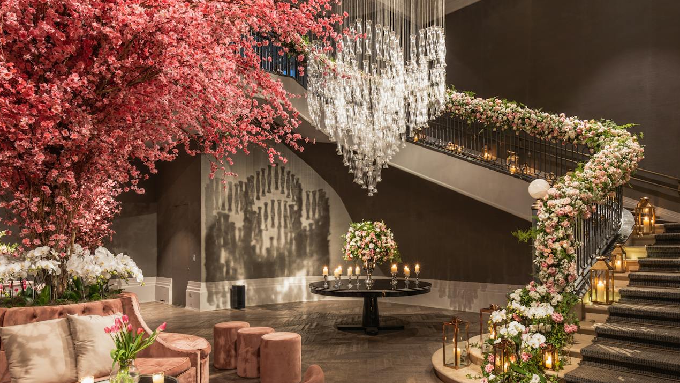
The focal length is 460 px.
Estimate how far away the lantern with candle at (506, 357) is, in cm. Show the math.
Endpoints: (504, 339), (504, 373)
Real size: about 32.4 cm
Size in pixels = 373 - 339 = 34 px
Depth = focal length * real size / size in pixels = 460 * 32.4 / 34 = 438.4 cm
